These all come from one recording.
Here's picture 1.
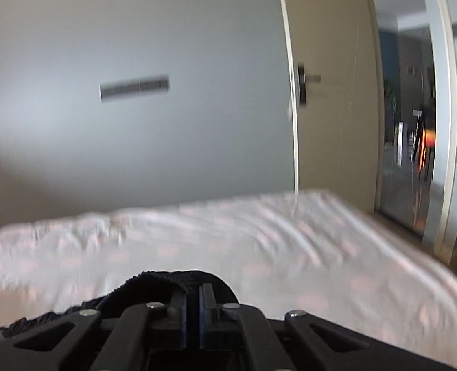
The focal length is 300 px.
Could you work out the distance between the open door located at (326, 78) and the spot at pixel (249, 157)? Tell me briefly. approx 0.77 m
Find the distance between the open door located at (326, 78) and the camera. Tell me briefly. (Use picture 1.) 1.91 m.
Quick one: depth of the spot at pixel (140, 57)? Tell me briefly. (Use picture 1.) Approximately 1.81 m.
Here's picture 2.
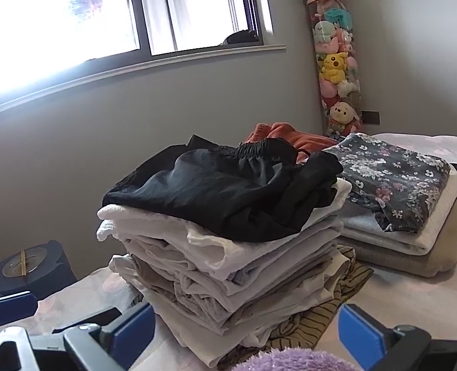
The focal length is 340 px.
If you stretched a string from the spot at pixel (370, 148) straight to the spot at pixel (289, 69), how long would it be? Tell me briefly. roughly 1.54 m
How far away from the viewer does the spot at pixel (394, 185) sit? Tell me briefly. Roughly 0.52 m.
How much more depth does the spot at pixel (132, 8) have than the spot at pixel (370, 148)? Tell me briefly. Something like 0.82 m.
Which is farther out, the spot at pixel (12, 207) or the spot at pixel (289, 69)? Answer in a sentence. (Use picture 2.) The spot at pixel (289, 69) is farther.
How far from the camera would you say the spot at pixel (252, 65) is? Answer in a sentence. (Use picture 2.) That's 1.88 m.
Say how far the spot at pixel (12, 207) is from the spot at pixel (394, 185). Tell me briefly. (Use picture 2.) ~1.32 m
